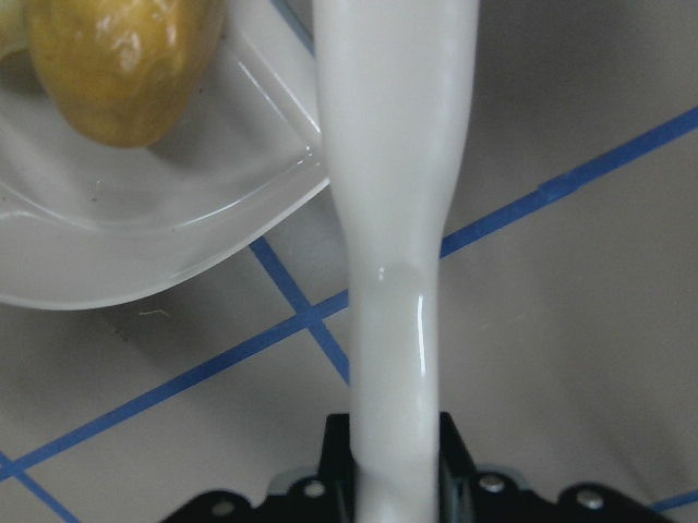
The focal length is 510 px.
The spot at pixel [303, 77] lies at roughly 8.9 inches from the camera.
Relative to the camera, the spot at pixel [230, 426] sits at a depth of 12.4 inches.
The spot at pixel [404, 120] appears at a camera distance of 4.7 inches.
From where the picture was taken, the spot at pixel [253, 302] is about 10.9 inches away.
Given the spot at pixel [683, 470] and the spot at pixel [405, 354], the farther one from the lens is the spot at pixel [683, 470].
